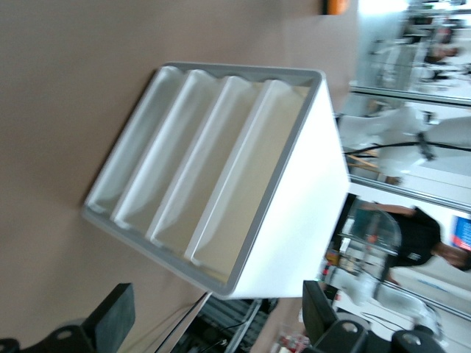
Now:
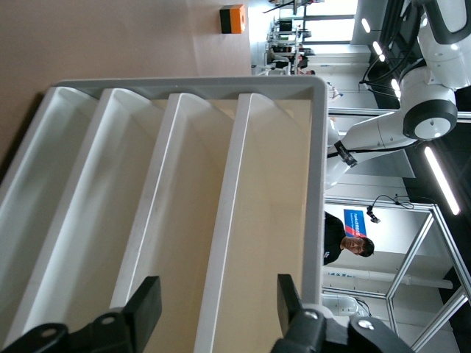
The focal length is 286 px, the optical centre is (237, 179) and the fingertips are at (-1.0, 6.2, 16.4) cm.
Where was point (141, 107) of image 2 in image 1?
[209, 82]
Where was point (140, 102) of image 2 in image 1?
[208, 80]
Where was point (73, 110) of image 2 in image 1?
[172, 81]
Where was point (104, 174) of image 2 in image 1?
[180, 123]
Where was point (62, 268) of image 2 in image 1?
[149, 174]
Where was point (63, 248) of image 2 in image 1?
[151, 162]
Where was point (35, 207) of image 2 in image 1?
[143, 138]
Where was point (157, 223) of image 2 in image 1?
[201, 157]
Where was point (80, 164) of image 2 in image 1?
[166, 116]
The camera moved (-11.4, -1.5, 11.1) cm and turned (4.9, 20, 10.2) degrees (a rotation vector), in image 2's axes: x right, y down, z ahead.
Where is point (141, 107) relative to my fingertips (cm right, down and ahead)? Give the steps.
Match in image 1: (209, 82)
Lens distortion: small
Corrected for the turn = (209, 82) rotated by (-4.9, -20, -10.2) degrees = (86, 116)
Disparity in x = 86 - 141 = -55 px
Pixels from centre = 86 - 237 = -151 px
Depth = (focal length * move right - pixels from centre * move ahead) / disparity = (286 * (-11.4) - (-151) * 11.1) / (-55) = (-3260.4 - (-1676.1)) / (-55) = -1584.3 / (-55) = 28.8 cm
Right of the camera = (x - centre x) * depth / focal length = (141 - 237) * 28.8 / 286 = -9.7 cm
Down from the camera = (y - centre y) * depth / focal length = (107 - 179) * 28.8 / 286 = -7.3 cm
From the fingertips = (right, down, depth) - fingertips = (-9.7, -7.3, 28.8) - (-1.0, 6.2, 16.4) = (-8.7, -13.5, 12.4) cm
Between the fingers? no
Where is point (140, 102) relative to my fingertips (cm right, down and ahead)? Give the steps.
Match in image 1: (208, 80)
Lens distortion: small
Corrected for the turn = (208, 80) rotated by (-4.9, -20, -10.2) degrees = (84, 114)
Disparity in x = 84 - 140 = -56 px
Pixels from centre = 84 - 237 = -153 px
Depth = (focal length * move right - pixels from centre * move ahead) / disparity = (286 * (-11.4) - (-153) * 11.1) / (-56) = (-3260.4 - (-1698.3)) / (-56) = -1562.1 / (-56) = 27.9 cm
Right of the camera: about -9.6 cm
Down from the camera: about -7.6 cm
From the fingertips = (right, down, depth) - fingertips = (-9.6, -7.6, 27.9) - (-1.0, 6.2, 16.4) = (-8.6, -13.8, 11.5) cm
Between the fingers? no
